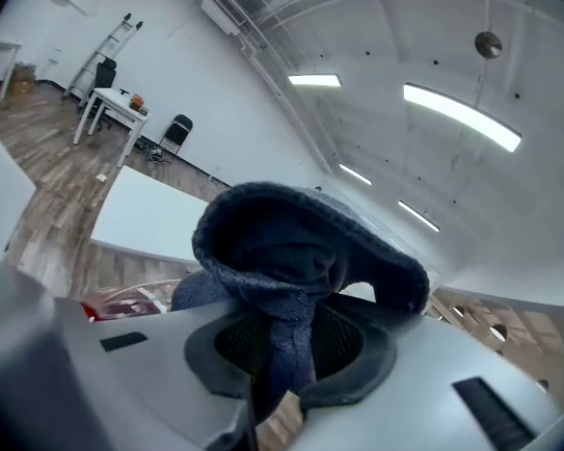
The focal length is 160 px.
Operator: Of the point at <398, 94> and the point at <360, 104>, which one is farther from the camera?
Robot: The point at <360, 104>.
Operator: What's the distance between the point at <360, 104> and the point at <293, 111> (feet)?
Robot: 5.6 ft.
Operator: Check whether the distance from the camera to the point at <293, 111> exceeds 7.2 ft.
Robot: Yep.
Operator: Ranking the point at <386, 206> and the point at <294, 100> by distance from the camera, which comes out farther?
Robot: The point at <386, 206>.
